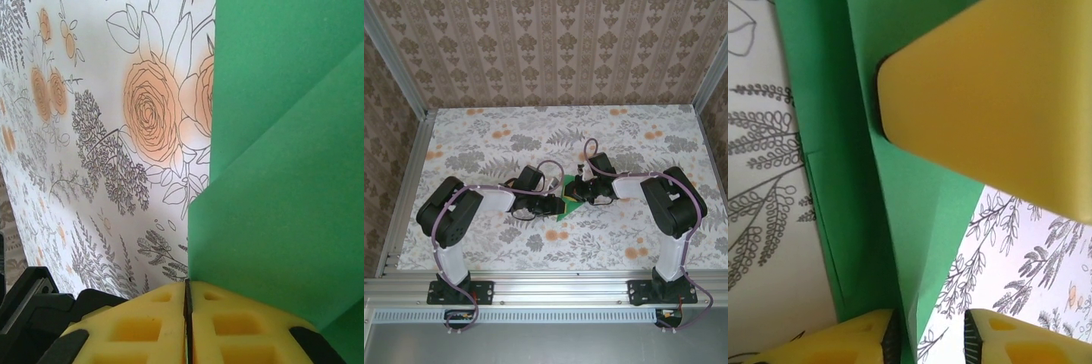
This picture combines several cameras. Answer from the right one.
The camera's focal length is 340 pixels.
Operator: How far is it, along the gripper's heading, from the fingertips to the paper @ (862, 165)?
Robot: 1.0 centimetres
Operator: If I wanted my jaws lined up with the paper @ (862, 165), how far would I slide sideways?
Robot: 1.8 centimetres left
